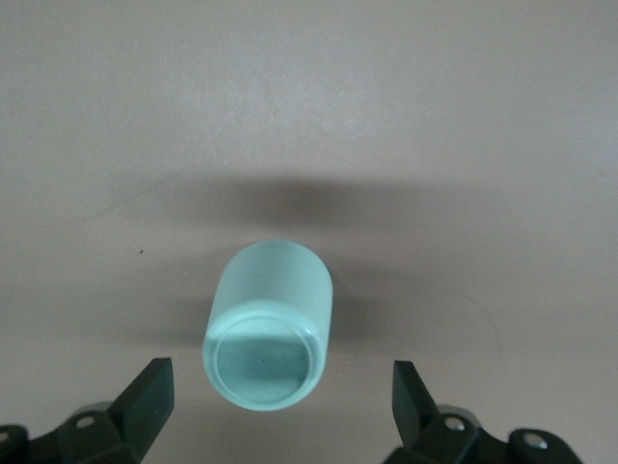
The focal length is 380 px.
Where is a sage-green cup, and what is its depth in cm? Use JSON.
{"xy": [270, 324], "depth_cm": 16.9}
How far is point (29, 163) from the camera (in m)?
0.225
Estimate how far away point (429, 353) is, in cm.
26.0
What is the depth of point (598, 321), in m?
0.258
